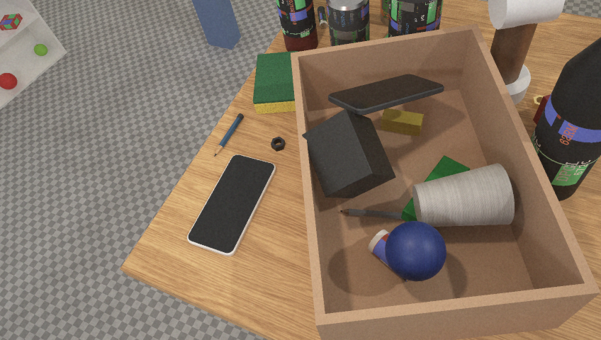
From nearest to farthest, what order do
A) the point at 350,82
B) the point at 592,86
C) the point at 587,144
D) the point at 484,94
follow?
the point at 592,86 → the point at 587,144 → the point at 484,94 → the point at 350,82

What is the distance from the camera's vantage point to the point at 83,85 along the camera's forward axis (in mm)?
2165

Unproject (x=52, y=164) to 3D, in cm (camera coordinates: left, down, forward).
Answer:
(104.1, -2.2, 191.2)

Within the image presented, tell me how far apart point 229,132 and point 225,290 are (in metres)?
0.25

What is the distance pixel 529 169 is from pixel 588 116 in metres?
0.08

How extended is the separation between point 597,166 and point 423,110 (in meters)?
0.24

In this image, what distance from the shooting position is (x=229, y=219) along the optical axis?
0.64 meters

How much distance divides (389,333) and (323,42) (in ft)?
1.75

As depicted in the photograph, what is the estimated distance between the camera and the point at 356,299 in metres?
0.56

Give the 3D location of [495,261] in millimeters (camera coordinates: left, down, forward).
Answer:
(-238, 112, 559)

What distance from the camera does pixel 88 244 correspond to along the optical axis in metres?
1.67

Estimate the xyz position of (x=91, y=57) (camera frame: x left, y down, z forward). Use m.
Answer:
(1.041, -0.564, 2.276)

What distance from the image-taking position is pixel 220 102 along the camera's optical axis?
6.499 feet

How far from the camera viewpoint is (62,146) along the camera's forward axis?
1963 mm

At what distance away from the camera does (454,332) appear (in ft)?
1.61

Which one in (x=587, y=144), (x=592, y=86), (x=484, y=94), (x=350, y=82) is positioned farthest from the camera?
(x=350, y=82)

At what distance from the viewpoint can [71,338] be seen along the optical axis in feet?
4.85

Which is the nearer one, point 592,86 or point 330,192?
point 592,86

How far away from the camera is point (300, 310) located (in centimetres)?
56.1

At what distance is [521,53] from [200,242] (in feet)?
1.67

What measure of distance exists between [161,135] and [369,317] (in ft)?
5.42

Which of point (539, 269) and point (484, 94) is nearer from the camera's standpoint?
point (539, 269)

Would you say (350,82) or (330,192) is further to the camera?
(350,82)
